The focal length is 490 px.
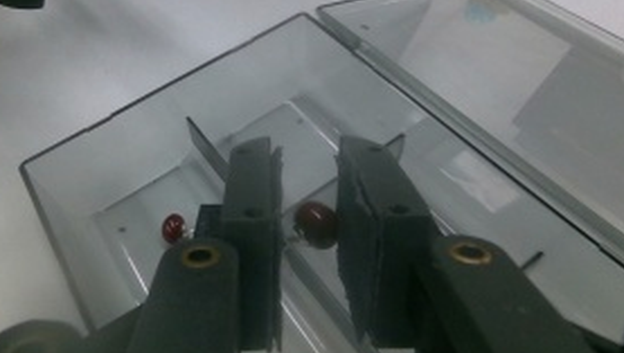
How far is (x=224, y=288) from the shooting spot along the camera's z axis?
6.4 centimetres

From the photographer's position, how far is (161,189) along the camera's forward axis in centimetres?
20.1

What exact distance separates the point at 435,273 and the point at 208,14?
23.3 centimetres

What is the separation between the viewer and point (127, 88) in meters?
0.236

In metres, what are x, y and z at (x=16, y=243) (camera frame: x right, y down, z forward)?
(-0.121, 0.028, 0.191)

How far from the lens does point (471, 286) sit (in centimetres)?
6.6

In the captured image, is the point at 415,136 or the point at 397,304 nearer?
the point at 397,304

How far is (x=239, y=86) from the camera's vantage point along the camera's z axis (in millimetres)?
198

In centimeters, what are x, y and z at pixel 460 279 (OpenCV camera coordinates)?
(1.9, 1.3, 6.7)

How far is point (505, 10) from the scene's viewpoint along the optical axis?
0.826 feet

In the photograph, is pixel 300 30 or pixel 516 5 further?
pixel 516 5

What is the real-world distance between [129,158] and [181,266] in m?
0.132

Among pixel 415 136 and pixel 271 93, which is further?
pixel 271 93

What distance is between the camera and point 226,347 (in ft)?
0.179

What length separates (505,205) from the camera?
16.1 cm

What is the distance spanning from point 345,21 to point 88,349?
0.741 ft

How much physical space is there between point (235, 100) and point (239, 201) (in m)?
0.130
